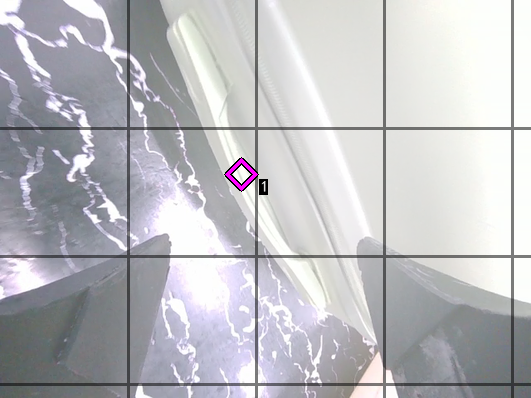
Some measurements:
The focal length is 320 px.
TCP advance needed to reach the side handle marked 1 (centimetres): 6.4
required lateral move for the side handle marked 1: left
